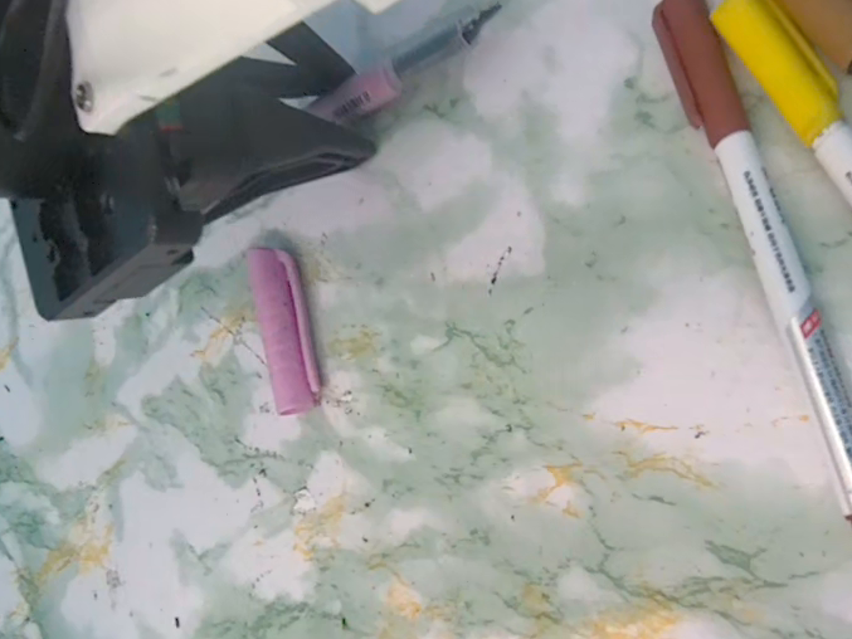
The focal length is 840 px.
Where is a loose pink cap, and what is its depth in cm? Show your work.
Location: (282, 328)
Opposite edges: (271, 245), (305, 413)
Span in the image = sqrt((305 - 271)**2 + (413 - 245)**2) = 171 px
Actual span ~ 5.7 cm
Distance from the camera = focal length * actual span / span in the image = 840 * 5.7 / 171 = 28.0 cm
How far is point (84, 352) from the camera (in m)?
0.369
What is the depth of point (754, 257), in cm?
20.9
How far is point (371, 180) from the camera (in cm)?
28.3
